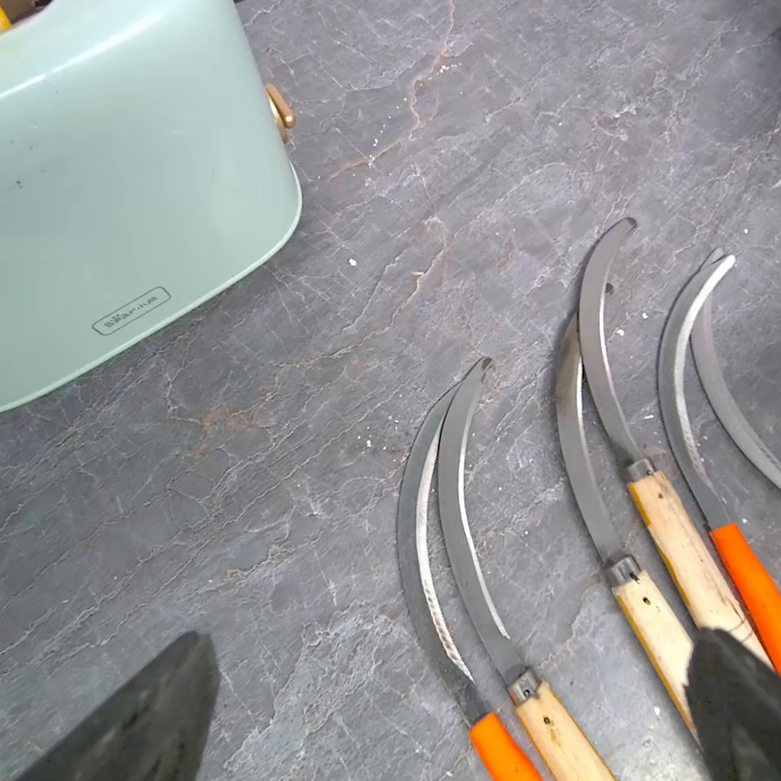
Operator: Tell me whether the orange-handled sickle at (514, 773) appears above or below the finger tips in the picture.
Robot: below
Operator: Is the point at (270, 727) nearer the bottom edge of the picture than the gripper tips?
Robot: yes
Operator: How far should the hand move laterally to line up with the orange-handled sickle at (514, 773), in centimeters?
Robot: right 3.0 cm
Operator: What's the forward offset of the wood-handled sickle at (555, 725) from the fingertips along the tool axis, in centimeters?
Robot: around 7.9 cm
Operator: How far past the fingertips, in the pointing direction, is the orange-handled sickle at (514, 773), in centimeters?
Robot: around 7.0 cm
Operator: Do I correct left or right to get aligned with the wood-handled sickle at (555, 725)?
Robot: right
